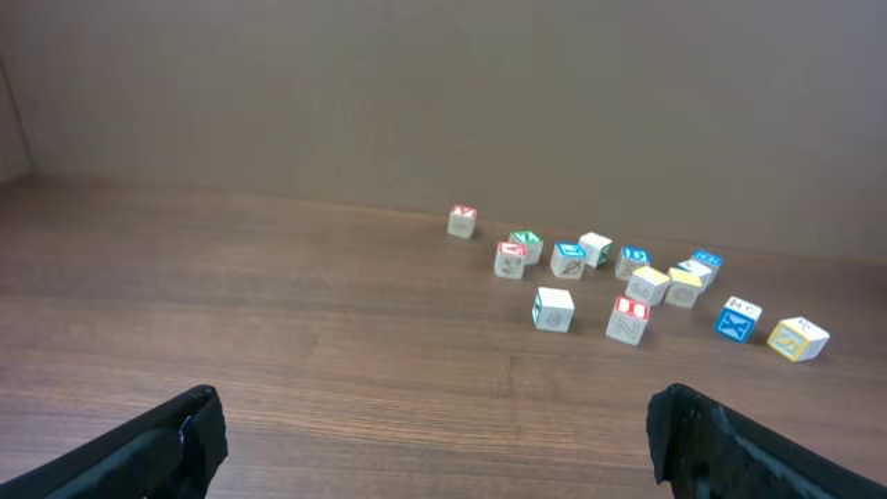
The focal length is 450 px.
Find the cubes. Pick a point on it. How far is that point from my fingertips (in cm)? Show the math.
Where the fingertips would meet: at (440, 410), depth ≈ 9.5 cm
Cubes: at (555, 308), depth ≈ 41.3 cm
Ahead = object depth - fingertip depth = 41.3 - 9.5 = 31.8 cm
Right of the fingertips ≈ 10.2 cm
Down from the fingertips ≈ 1.9 cm
Distance = √(ahead² + right² + down²) = √(31.8² + 10.2² + 1.9²) = 33.4 cm
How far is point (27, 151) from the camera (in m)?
0.59
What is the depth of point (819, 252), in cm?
65.9
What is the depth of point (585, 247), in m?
0.55
